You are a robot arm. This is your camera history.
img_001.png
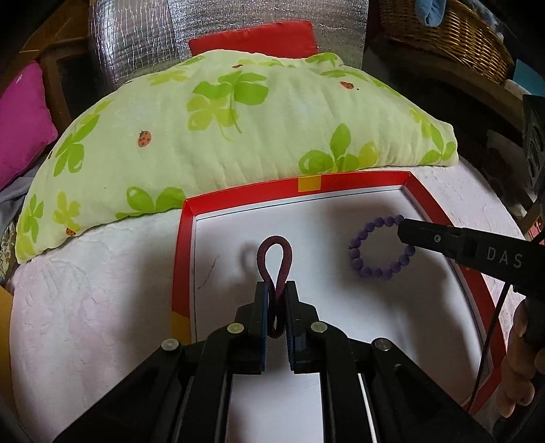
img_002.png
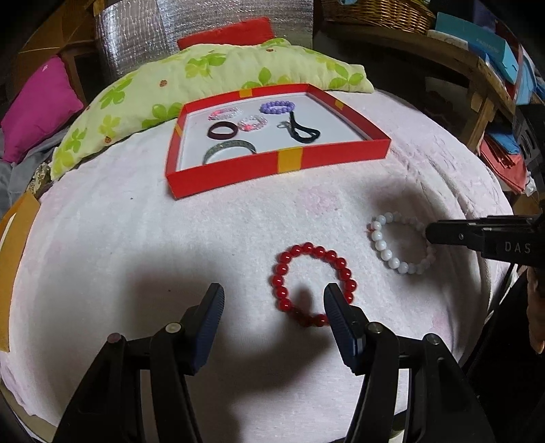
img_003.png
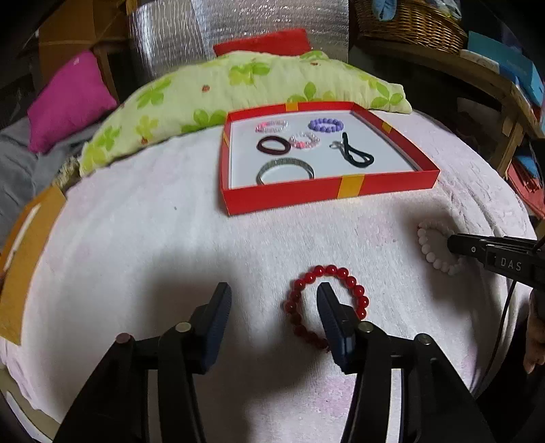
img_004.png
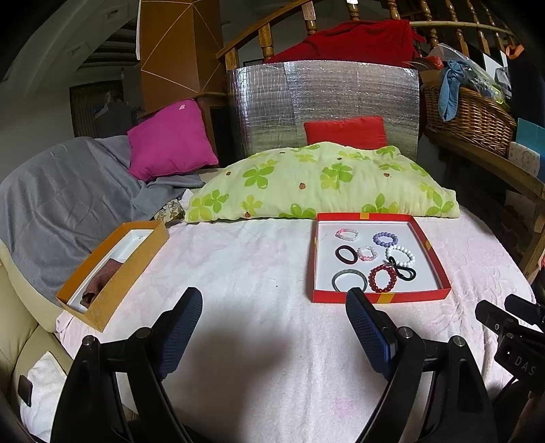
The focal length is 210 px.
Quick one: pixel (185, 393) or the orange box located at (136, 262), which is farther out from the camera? orange box located at (136, 262)
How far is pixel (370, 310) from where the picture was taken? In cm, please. 9
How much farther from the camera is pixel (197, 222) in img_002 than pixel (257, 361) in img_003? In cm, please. 6
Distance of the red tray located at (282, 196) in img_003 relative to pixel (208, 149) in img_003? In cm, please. 19
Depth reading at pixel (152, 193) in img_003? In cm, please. 25
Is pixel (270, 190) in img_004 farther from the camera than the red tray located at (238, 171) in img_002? yes
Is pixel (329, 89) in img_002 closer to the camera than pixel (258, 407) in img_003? no
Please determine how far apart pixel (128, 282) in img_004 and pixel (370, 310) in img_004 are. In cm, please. 51
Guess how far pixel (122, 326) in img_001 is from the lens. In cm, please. 14
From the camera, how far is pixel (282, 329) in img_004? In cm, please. 30
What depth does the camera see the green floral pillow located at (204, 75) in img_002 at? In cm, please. 34
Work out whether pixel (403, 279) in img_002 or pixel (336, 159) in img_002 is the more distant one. pixel (336, 159) in img_002
